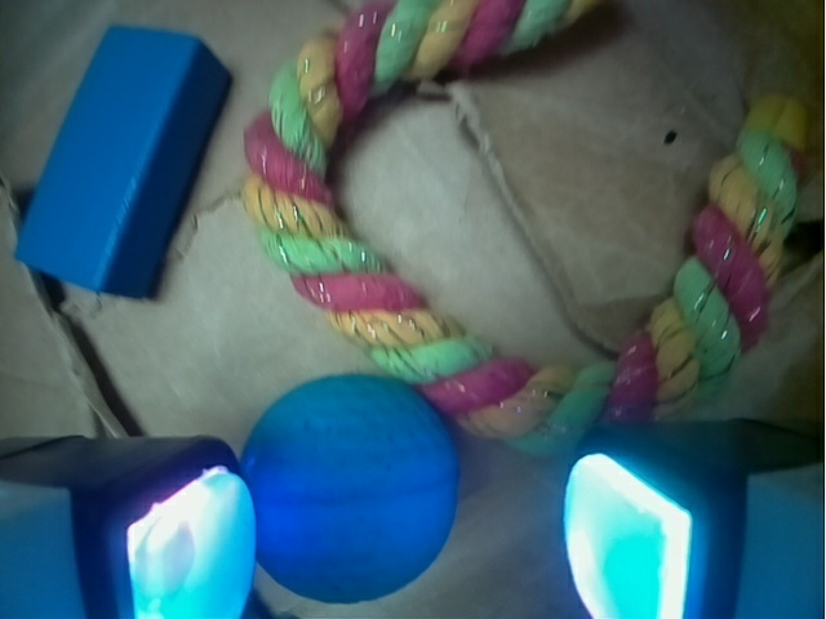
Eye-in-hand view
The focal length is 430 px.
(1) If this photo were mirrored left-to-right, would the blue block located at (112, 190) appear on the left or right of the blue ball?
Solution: right
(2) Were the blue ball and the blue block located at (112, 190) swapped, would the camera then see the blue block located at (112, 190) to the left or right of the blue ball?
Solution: right
